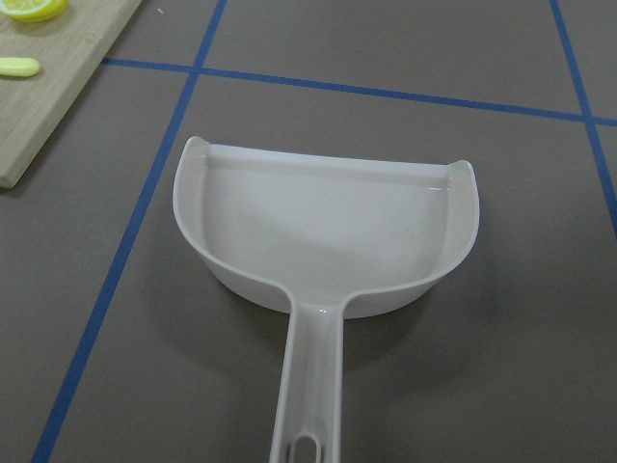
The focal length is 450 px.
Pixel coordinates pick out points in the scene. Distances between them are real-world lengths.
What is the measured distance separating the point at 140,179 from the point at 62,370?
16.8 cm

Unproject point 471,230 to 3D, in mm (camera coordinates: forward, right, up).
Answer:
(333, 121, 3)

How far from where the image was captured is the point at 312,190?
1.280ft

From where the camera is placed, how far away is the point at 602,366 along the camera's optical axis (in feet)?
1.068

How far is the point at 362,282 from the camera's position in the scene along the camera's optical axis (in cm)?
35.0

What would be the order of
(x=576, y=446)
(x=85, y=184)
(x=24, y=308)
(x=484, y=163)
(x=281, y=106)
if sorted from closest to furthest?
(x=576, y=446), (x=24, y=308), (x=85, y=184), (x=484, y=163), (x=281, y=106)

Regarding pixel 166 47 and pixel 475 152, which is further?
pixel 166 47

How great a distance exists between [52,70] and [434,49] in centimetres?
39.9

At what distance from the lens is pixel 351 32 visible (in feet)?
1.689

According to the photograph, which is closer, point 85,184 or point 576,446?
point 576,446

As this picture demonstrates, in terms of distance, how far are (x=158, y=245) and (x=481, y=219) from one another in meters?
0.272

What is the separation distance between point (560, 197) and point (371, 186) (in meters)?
0.172

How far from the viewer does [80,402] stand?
297 mm

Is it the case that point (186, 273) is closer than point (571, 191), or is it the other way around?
point (186, 273)

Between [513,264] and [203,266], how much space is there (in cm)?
25.0

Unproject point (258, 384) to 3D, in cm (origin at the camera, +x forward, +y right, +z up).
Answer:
(30.9, -3.4, -10.3)

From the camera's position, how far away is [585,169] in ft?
1.387

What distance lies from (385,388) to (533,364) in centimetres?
11.1

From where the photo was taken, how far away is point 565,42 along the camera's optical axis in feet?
1.710

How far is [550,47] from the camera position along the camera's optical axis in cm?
51.7

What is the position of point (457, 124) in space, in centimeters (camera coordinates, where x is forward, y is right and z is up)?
(44.6, 14.8, 10.9)

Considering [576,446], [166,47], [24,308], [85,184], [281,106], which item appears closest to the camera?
[576,446]

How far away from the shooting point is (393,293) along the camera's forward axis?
0.951 ft
